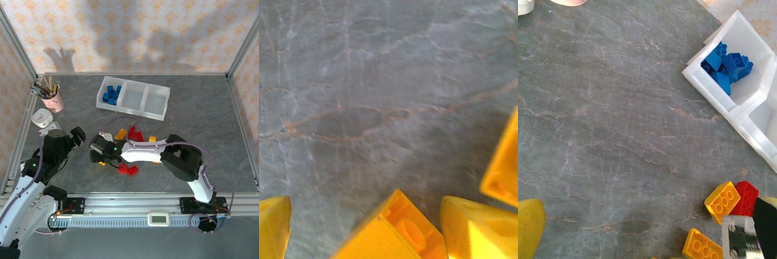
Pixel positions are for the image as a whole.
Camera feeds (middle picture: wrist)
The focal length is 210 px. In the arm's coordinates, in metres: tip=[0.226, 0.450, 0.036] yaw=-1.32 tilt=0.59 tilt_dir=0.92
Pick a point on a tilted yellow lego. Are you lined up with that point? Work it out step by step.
Tilted yellow lego: at (393, 235)
Where the gripper would land: (377, 196)
Error right in the image ≈ 0.014 m
Error up in the image ≈ -0.006 m
Image right, in the arm's axes = (cos(yaw), sin(yaw)) = (cos(-1.32), sin(-1.32)) = (0.248, -0.969)
Image up, in the arm's axes = (-sin(yaw), cos(yaw)) = (0.969, 0.248)
Move = error right · image right + error up · image up = 0.014 · (0.248, -0.969) + (-0.006) · (0.969, 0.248) = (-0.002, -0.015) m
New position = tip + move = (0.226, 0.450) + (-0.002, -0.015) = (0.224, 0.435) m
Length of the move = √((-0.002)² + (-0.015)²) = 0.015 m
Lined up (within 0.02 m)? 0.015 < 0.02, so yes
